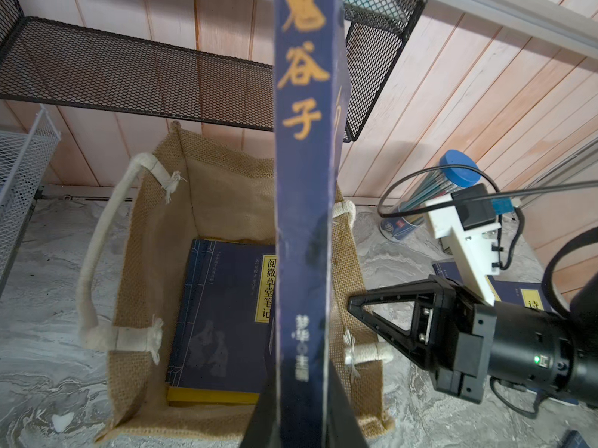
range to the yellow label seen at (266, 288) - 14.7 inches
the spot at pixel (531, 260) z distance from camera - 25.2 inches
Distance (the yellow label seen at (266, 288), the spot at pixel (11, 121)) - 16.1 inches
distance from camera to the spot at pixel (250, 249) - 15.7 inches
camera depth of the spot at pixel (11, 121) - 13.7 inches
